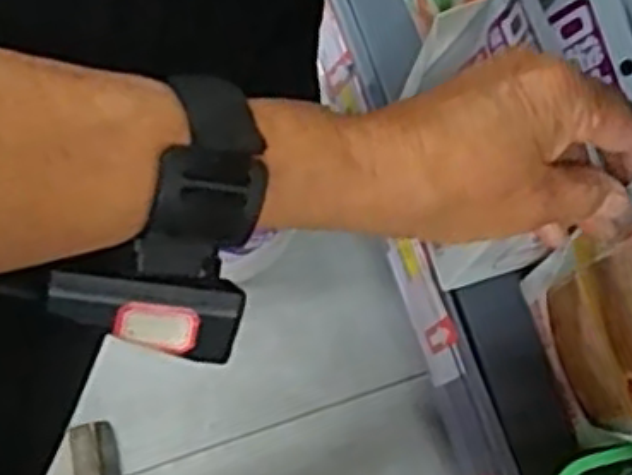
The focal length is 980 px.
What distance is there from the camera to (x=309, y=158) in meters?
0.325

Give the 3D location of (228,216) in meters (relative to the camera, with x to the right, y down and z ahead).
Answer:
(-0.028, -0.007, 0.321)

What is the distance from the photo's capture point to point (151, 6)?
0.425 m

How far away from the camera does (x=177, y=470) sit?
708 mm

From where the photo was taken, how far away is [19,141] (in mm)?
289

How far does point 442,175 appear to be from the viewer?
1.118ft

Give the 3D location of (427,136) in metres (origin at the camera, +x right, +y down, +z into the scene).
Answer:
(0.039, -0.035, 0.341)

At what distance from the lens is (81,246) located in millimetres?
316

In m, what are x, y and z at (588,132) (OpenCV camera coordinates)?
(0.098, -0.038, 0.354)

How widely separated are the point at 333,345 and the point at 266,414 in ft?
0.232

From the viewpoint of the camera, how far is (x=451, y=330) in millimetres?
613

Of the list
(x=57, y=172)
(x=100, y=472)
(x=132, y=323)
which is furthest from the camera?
(x=100, y=472)

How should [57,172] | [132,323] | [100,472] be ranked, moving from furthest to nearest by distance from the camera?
1. [100,472]
2. [132,323]
3. [57,172]

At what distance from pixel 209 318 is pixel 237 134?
7.4 cm

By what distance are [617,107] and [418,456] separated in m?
0.417

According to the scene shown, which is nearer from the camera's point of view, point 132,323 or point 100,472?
point 132,323

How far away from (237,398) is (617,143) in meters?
0.426

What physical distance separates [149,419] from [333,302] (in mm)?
159

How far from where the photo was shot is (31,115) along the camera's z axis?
292mm

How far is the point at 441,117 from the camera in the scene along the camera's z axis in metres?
0.344

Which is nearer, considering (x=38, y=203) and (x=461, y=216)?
(x=38, y=203)

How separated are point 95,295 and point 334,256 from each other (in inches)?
16.15

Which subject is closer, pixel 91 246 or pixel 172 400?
pixel 91 246
